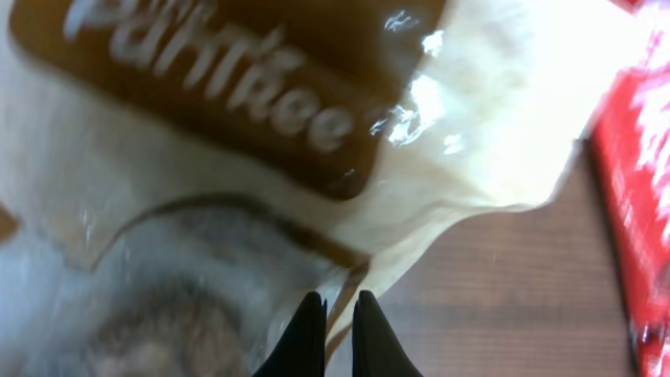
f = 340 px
To be level with the beige plastic snack pouch seen at column 375, row 119, the gripper must still advance 2.0 centimeters.
Distance from the fingertips to the red packet seen at column 631, row 135: 9.3 centimeters.
To line the gripper up with the beige plastic snack pouch seen at column 375, row 119, it should move 1.2 centimeters to the right and 4.8 centimeters up.
